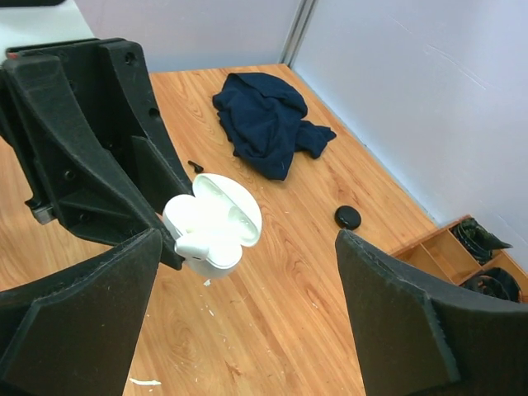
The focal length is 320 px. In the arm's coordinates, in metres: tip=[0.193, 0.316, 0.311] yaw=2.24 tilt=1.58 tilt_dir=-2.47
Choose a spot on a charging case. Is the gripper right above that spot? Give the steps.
Charging case: at (223, 210)
Going straight down, the gripper lands at: (238, 256)
Offset right in the picture ≈ -0.011 m
Offset up in the picture ≈ 0.021 m
Picture right, in the arm's axes = (cos(yaw), sin(yaw)) = (cos(2.24), sin(2.24)) = (-0.620, 0.784)
Picture up, in the arm's axes = (-sin(yaw), cos(yaw)) = (-0.784, -0.620)
Move = offset right × picture right + offset up × picture up = -0.011 × (-0.620, 0.784) + 0.021 × (-0.784, -0.620) = (-0.010, -0.022) m
New position = tip + move = (0.193, 0.316) + (-0.010, -0.022) = (0.183, 0.294) m
Distance to move = √((-0.010)² + (-0.022)²) = 0.024 m
Lined up (within 0.02 m)? 0.024 ≥ 0.02, so no
